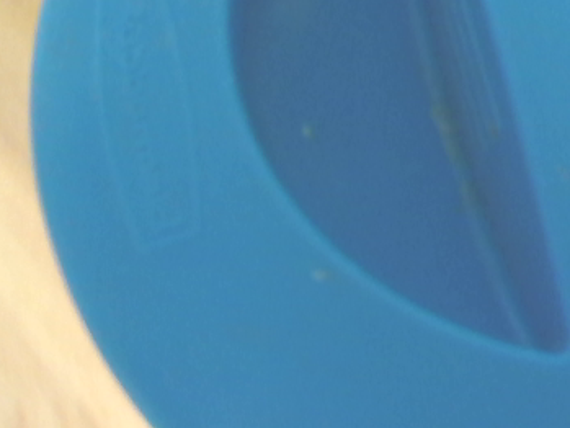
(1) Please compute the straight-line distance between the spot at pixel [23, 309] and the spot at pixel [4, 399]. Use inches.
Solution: 1.9 in
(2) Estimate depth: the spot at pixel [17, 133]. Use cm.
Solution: 59.2 cm
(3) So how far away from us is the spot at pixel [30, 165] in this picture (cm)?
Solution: 58.5 cm
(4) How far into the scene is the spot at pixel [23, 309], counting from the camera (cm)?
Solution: 55.4 cm
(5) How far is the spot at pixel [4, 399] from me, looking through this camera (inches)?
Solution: 21.2 in
